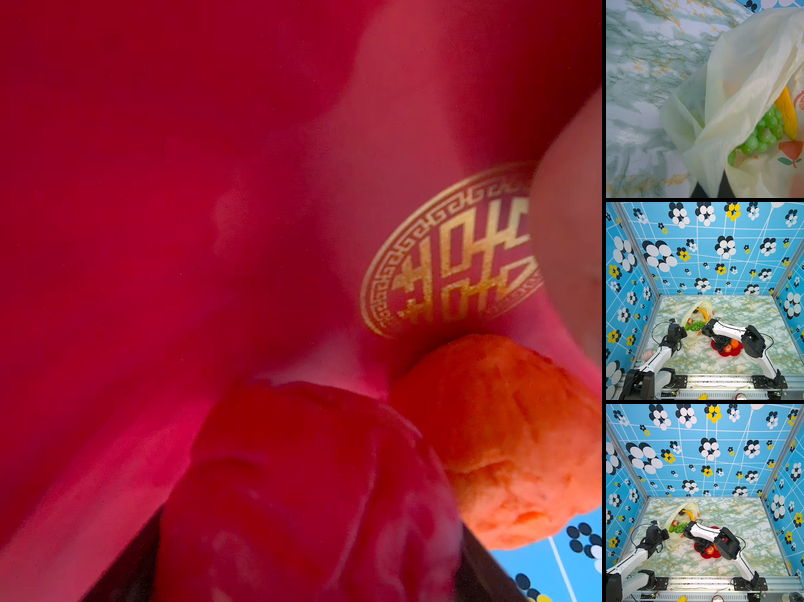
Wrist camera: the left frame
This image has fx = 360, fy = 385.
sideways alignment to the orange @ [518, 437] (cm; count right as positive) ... 6
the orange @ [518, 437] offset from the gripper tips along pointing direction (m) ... 0.01
